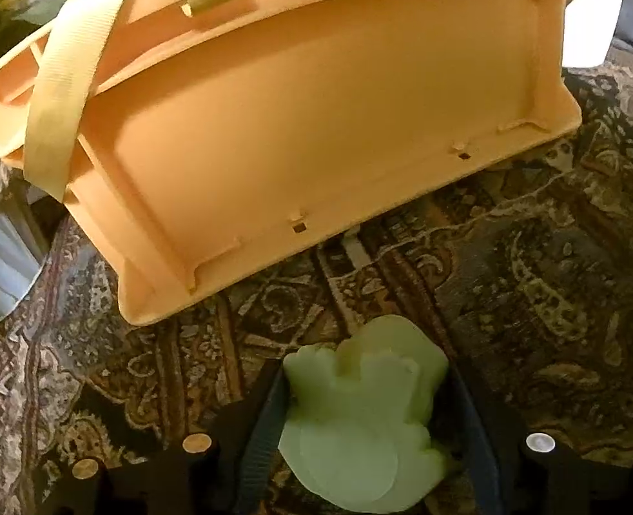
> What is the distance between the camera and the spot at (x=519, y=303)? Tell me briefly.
The distance between the lens and the spot at (x=519, y=303) is 14.6 cm.
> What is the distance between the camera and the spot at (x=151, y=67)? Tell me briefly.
The distance between the lens and the spot at (x=151, y=67) is 11.5 cm.
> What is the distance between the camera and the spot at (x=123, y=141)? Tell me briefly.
The distance between the lens and the spot at (x=123, y=141) is 13.1 cm.
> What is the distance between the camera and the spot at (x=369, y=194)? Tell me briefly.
The distance between the lens and the spot at (x=369, y=194) is 18.9 cm.
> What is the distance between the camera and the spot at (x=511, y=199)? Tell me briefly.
The distance between the lens and the spot at (x=511, y=199) is 18.5 cm.
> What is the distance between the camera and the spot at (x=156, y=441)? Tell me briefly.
The distance between the lens and the spot at (x=156, y=441) is 14.6 cm.
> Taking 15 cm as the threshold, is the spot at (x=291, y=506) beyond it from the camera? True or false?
false
